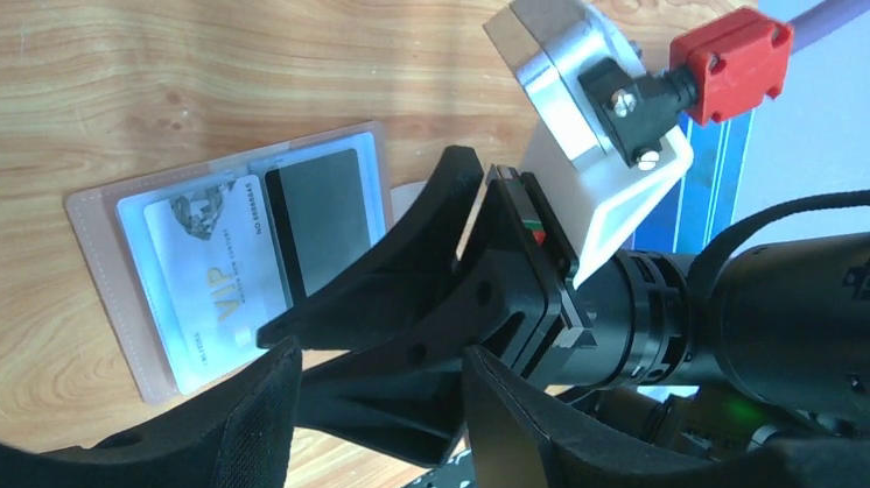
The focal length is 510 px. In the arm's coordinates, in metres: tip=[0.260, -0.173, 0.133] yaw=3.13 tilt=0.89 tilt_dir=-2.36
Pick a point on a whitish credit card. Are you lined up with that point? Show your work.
Whitish credit card: at (209, 226)
Spot straight below the gripper: (216, 264)
Gap right in the picture ≈ -0.002 m
Gap up in the picture ≈ 0.019 m
Picture right, in the arm's axes = (cos(yaw), sin(yaw)) = (cos(3.13), sin(3.13)) = (-1.000, 0.012)
Picture up, in the arm's axes = (-sin(yaw), cos(yaw)) = (-0.012, -1.000)
Move = gap right × picture right + gap up × picture up = -0.002 × (-1.000, 0.012) + 0.019 × (-0.012, -1.000) = (0.002, -0.019) m
Target = tip + move = (0.260, -0.173) + (0.002, -0.019) = (0.262, -0.192) m
Distance to move = √(0.002² + (-0.019)²) = 0.019 m
Lined up (within 0.02 m)? 0.019 < 0.02, so yes
